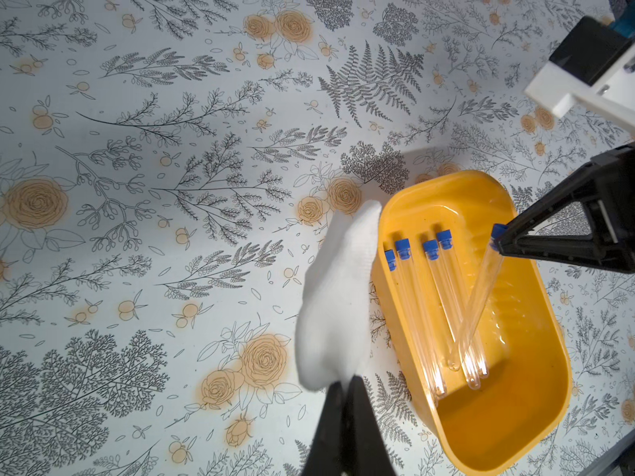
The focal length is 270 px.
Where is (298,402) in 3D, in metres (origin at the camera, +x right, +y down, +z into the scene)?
(-0.017, 0.143, 0.252)

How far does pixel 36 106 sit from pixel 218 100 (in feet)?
0.463

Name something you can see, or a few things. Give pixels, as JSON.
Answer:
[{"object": "test tube", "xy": [478, 290]}, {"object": "cloth", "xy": [336, 296]}]

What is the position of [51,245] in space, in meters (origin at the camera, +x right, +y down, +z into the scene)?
(-0.210, 0.005, 0.235)

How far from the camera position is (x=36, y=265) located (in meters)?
0.231

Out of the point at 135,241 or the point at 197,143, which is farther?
the point at 197,143

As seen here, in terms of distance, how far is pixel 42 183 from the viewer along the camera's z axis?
0.787ft

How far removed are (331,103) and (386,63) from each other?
98 millimetres

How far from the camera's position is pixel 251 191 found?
10.75 inches

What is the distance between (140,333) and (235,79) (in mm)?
241

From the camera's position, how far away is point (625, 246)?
0.146 metres

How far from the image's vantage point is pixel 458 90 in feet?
1.148

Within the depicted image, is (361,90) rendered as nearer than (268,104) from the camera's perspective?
No

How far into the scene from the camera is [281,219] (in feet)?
0.901

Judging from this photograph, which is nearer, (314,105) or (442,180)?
(442,180)

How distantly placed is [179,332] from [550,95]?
324 mm

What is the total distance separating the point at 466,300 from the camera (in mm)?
298

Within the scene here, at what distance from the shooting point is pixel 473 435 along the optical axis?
248mm
